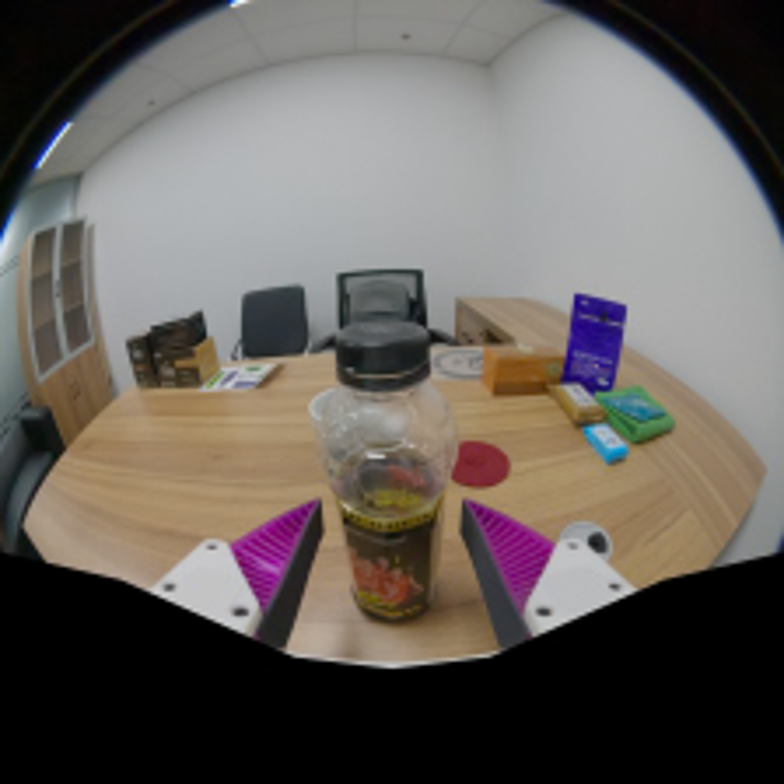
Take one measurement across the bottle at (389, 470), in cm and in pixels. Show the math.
Physical size ≈ 5.5 cm
Edge pixels: (327, 470), (449, 470)
Size in the image = 449 - 327 = 122 px
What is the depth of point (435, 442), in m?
0.13
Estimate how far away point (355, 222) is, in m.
1.51
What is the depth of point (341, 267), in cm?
162.1
